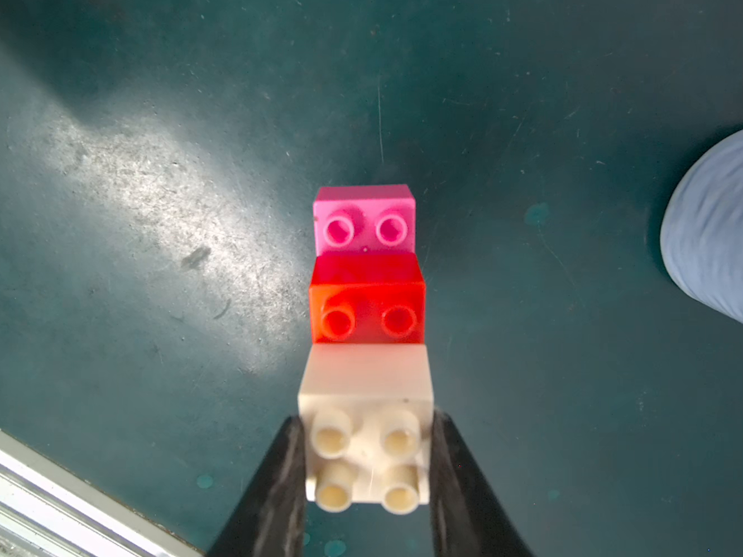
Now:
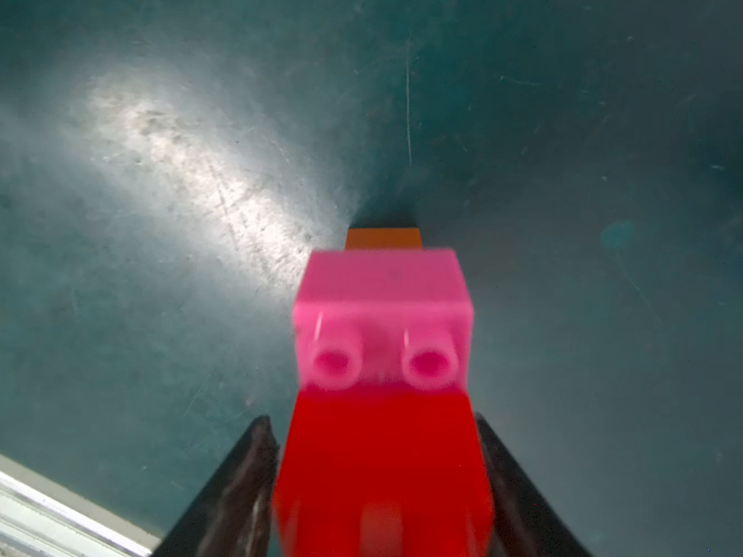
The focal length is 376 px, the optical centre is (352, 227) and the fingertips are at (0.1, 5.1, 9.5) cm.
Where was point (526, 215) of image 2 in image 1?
[469, 200]
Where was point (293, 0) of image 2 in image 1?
[298, 46]
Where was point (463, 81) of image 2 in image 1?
[417, 102]
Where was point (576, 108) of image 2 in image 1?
[498, 121]
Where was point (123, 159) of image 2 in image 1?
[164, 161]
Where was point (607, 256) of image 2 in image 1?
[531, 231]
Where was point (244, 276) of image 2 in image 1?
[253, 256]
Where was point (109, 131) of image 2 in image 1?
[156, 139]
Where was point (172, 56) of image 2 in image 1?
[210, 84]
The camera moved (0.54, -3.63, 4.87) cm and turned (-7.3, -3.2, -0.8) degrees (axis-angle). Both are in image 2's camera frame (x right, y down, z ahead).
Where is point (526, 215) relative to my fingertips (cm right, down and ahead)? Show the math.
Same point in image 1: (469, 200)
Lens distortion: small
With the camera's turn undone = (469, 200) rotated by (7.3, 3.2, 0.8) degrees = (495, 152)
Disparity in y = 152 − 215 = -63 px
Pixels from centre = 152 − 227 = -75 px
Depth = (focal length × move down − pixels from centre × move ahead) / disparity = (376 × (-3.63) − (-75) × 4.87) / (-63) = (-1364.88 − (-365.25)) / (-63) = -999.63 / (-63) = 15.9 cm
Right of the camera = (x − centre x) × depth / focal length = (526 − 352) × 15.9 / 376 = 7.4 cm
Down from the camera = (y − centre y) × depth / focal length = (215 − 227) × 15.9 / 376 = -0.5 cm
Offset = (right, down, depth) − fingertips = (7.4, -0.5, 15.9) − (0.1, 5.1, 9.5) = (7.3, -5.6, 6.4) cm
Between the fingers? no
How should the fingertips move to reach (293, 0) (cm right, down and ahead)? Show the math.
Same point in image 1: (298, 46)
Lens distortion: small
With the camera's turn undone = (298, 46) rotated by (7.3, 3.2, 0.8) degrees = (319, -16)
Disparity in x = 319 − 293 = 26 px
Pixels from centre = 319 − 352 = -33 px
Depth = (focal length × move right − pixels from centre × move ahead) / disparity = (376 × 0.54 − (-33) × 4.87) / 26 = (203.04 − (-160.71)) / 26 = 363.75 / 26 = 14.0 cm
Right of the camera ≈ -2.2 cm
Down from the camera ≈ -7.9 cm
Offset = (right, down, depth) − fingertips = (-2.2, -7.9, 14.0) − (0.1, 5.1, 9.5) = (-2.3, -13.0, 4.5) cm
Between the fingers? no
